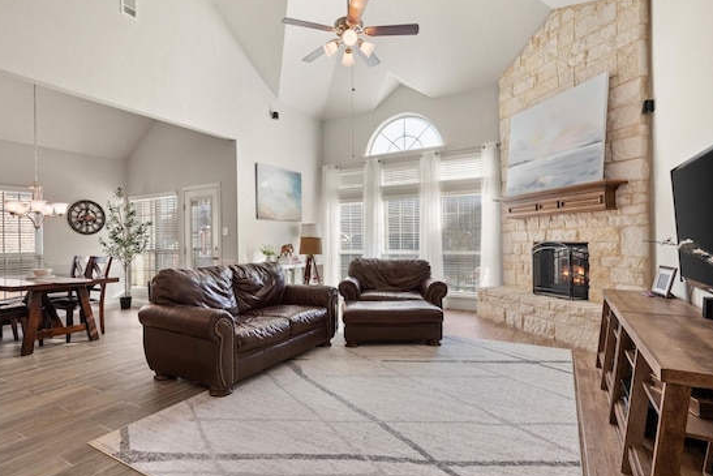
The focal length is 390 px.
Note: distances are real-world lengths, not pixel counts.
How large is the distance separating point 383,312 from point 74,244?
5.83m

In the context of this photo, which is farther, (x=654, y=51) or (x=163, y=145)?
(x=163, y=145)

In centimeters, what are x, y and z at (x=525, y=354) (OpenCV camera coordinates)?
(169, 116, 401)

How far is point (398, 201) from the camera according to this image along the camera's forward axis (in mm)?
7050

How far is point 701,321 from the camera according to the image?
2346 millimetres

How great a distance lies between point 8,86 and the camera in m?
5.26

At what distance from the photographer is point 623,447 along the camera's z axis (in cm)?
209

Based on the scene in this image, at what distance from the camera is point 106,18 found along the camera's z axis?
413 cm

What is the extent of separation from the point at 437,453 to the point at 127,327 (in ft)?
15.4

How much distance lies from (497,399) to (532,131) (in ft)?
12.0

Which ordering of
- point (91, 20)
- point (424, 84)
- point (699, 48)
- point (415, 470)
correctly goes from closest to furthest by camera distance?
point (415, 470) < point (699, 48) < point (91, 20) < point (424, 84)

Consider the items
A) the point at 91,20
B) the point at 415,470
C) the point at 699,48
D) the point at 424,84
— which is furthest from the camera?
the point at 424,84

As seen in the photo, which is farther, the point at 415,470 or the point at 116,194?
the point at 116,194

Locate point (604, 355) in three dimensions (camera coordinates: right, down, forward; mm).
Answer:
(2016, 960, 3304)

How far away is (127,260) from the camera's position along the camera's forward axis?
6688 mm

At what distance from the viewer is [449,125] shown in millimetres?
6588

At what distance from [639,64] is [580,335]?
2.88 meters

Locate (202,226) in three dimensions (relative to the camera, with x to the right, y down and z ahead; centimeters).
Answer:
(-260, -20, 645)

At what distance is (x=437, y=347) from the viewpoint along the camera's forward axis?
13.8 ft

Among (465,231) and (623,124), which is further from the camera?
(465,231)

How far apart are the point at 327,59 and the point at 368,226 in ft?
9.49

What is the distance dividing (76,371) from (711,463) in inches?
177

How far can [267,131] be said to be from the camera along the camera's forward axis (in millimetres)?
6438
